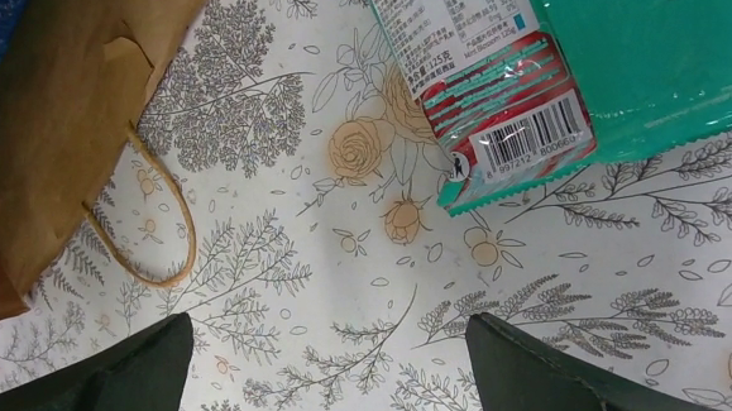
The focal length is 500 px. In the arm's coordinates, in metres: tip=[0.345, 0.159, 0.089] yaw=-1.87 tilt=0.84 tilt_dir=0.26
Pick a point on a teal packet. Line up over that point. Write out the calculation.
Teal packet: pixel (637, 25)
Going straight down, the gripper lands at: (426, 273)
Error right in the image ≈ 0.072 m
Error up in the image ≈ 0.088 m
Image right, in the arm's axes = (cos(yaw), sin(yaw)) = (cos(-1.87), sin(-1.87)) = (-0.295, -0.956)
Image up, in the arm's axes = (-sin(yaw), cos(yaw)) = (0.956, -0.295)
Move = error right * image right + error up * image up = 0.072 * (-0.295, -0.956) + 0.088 * (0.956, -0.295) = (0.063, -0.095) m
Goal = tip + move = (0.345, 0.159) + (0.063, -0.095) = (0.408, 0.064) m
Distance to move = sqrt(0.063^2 + (-0.095)^2) = 0.114 m
Lined up to begin with (within 0.02 m)? 0.114 >= 0.02, so no
